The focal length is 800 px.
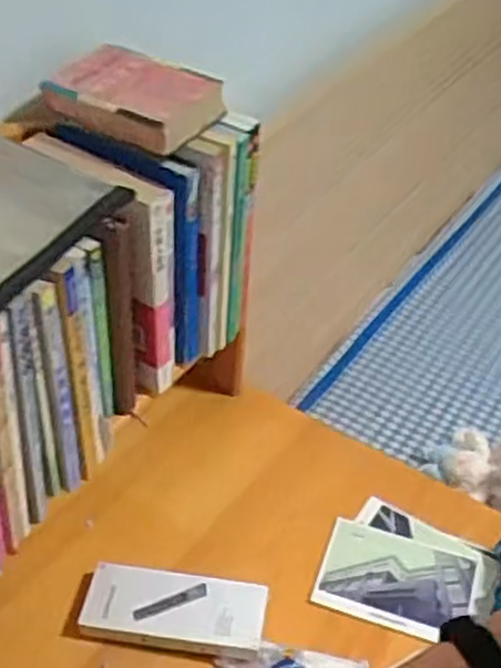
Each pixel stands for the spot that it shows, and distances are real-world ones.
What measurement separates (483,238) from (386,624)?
114.3 centimetres

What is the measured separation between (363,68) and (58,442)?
0.806 m

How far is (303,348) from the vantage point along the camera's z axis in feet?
4.989

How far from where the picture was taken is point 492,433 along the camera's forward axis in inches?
52.26

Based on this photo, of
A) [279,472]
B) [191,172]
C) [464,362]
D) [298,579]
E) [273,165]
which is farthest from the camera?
[464,362]

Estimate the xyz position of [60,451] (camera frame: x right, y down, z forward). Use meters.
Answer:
(-0.162, 0.100, 0.677)

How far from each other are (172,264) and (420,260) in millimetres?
1028

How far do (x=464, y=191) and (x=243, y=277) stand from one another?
1.044 m

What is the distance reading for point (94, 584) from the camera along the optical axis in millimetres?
758

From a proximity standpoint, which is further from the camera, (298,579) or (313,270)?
(313,270)

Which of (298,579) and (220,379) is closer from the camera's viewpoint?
(298,579)

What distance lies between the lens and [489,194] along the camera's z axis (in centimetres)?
182.4

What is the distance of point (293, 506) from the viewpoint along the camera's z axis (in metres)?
0.877

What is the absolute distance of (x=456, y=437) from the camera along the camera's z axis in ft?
4.271

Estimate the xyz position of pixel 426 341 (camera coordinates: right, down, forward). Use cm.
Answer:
(32.0, 1.5, 147.3)

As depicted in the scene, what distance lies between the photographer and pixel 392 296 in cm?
154.9

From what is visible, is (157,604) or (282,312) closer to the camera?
(157,604)

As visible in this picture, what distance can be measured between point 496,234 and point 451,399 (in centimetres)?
53.0

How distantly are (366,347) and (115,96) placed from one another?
0.834m

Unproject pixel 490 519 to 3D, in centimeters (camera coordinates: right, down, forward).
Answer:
(26.6, 20.5, 88.0)

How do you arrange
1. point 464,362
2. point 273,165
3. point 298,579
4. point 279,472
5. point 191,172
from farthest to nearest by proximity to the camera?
1. point 464,362
2. point 273,165
3. point 279,472
4. point 298,579
5. point 191,172

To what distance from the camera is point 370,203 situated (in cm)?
147.6

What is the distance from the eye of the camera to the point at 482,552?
0.840m
